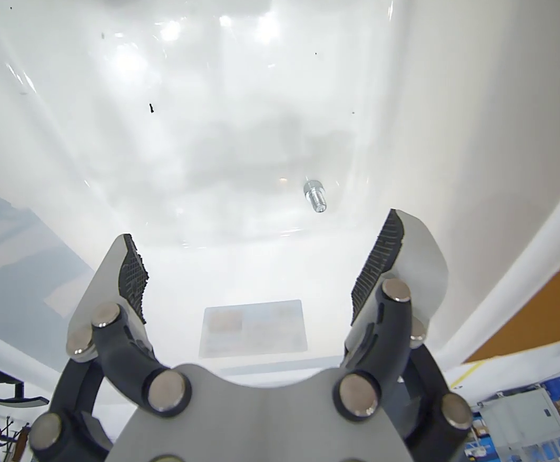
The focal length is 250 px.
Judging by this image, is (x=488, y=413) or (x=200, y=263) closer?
(x=200, y=263)

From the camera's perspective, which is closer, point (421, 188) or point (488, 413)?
point (421, 188)

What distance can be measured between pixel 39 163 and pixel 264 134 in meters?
0.131

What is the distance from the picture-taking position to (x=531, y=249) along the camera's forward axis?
0.069 m

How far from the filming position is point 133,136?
0.128m

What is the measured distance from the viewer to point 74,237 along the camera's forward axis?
0.175 meters

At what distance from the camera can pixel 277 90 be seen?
0.119 metres

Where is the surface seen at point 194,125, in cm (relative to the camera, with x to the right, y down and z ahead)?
(-4.6, -5.5, 12.7)

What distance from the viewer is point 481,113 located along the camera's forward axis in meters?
0.136

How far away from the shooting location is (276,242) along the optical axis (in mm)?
196

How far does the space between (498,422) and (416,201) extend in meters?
6.490

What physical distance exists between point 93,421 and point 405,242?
0.111 m

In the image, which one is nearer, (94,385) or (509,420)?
(94,385)

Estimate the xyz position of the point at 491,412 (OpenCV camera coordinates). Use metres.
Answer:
(3.769, 3.230, 4.436)

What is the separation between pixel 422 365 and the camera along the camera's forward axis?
8.0 cm

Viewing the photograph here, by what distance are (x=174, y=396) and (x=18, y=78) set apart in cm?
15.5

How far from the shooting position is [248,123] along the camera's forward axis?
12.8cm
